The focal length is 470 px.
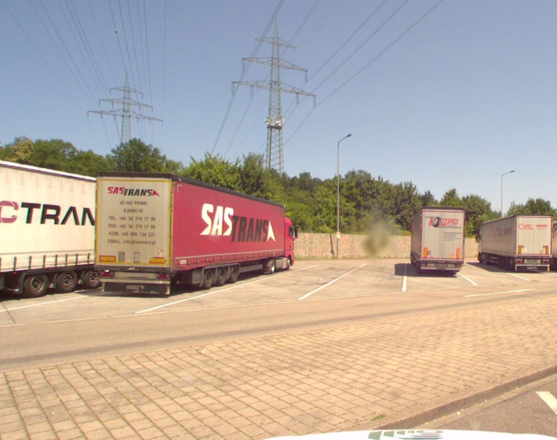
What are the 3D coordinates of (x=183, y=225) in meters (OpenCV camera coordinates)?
(-2.95, 0.21, 17.05)

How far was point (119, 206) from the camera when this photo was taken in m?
17.0

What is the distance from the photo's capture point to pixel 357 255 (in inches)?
1971

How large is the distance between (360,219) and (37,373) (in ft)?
167

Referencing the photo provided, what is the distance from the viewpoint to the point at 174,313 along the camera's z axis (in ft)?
43.4

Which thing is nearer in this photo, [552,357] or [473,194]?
[552,357]

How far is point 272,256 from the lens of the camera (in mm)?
27038

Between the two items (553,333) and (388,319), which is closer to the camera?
(553,333)

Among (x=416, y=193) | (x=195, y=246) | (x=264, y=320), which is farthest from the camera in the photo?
(x=416, y=193)

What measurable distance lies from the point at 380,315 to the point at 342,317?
913mm

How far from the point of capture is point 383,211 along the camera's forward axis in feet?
185

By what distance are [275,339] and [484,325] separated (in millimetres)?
3926

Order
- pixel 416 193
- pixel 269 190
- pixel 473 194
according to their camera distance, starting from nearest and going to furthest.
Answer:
pixel 269 190
pixel 416 193
pixel 473 194

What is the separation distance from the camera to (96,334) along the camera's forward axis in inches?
393

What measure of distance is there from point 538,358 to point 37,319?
1160cm

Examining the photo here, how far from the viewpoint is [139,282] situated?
55.1 ft

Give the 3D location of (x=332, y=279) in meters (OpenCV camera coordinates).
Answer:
(2.86, 2.98, 23.66)

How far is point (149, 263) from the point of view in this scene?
16692 mm

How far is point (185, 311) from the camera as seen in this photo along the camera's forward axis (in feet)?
45.0

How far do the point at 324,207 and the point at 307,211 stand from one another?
1981 millimetres

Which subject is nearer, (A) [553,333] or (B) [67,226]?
(A) [553,333]

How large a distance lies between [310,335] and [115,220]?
10.9 meters

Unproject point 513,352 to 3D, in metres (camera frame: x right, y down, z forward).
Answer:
(3.32, 1.86, 5.96)
